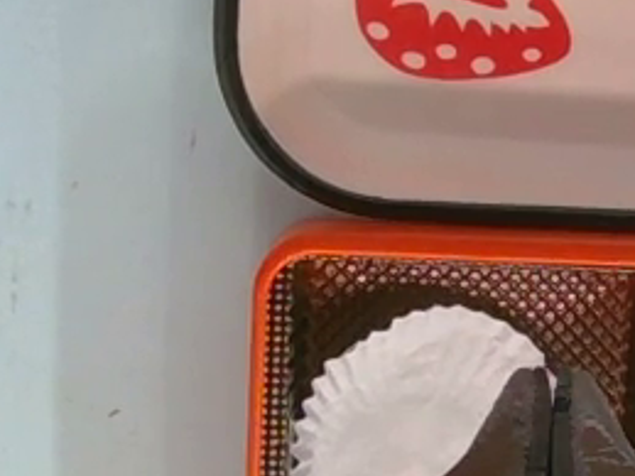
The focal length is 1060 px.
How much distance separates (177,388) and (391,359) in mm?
59

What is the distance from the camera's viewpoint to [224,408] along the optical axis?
303 millimetres

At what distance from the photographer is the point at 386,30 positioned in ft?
0.950

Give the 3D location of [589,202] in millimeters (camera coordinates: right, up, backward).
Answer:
(77, 10, -292)

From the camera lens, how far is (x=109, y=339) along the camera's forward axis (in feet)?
0.988

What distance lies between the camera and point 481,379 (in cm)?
29.3

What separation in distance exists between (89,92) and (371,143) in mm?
73

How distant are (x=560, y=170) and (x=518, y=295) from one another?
0.037 metres

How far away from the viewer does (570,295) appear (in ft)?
0.947

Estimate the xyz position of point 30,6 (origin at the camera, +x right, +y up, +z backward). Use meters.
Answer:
(-0.070, 0.059, -0.294)

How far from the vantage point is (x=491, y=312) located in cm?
29.2

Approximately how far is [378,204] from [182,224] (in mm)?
54

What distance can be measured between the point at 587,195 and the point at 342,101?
7.3cm

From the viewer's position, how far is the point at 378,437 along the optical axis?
0.973ft

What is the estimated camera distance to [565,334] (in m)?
0.291

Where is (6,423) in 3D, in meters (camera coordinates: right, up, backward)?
(-0.080, -0.049, -0.304)

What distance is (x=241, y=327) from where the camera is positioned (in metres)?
0.300

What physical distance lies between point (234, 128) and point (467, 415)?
0.332 feet
